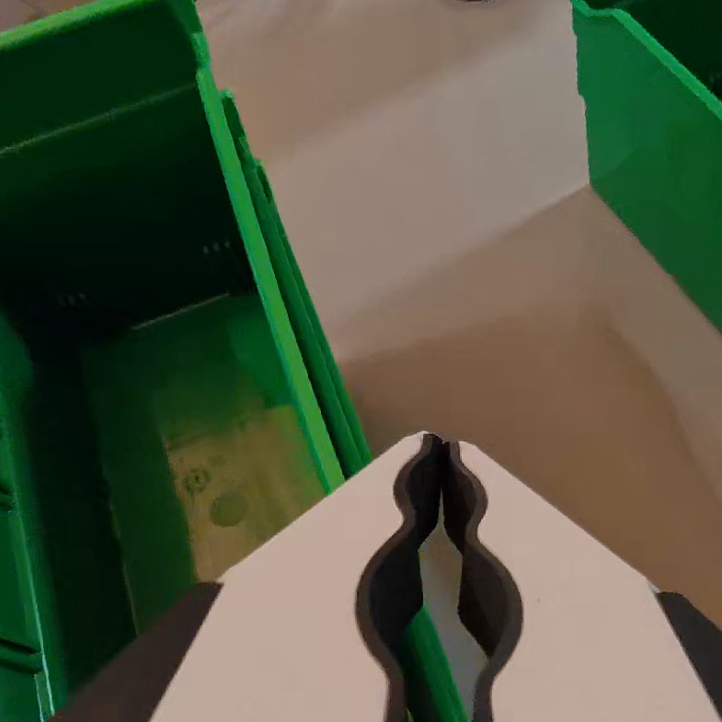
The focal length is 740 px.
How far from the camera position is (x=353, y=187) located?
404 millimetres

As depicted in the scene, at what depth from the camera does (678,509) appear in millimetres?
274

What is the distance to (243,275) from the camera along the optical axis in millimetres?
330

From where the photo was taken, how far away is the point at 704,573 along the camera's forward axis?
0.257m

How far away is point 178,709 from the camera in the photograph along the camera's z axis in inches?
2.95

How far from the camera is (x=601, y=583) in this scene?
0.089 m

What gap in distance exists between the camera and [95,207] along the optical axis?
0.293 meters
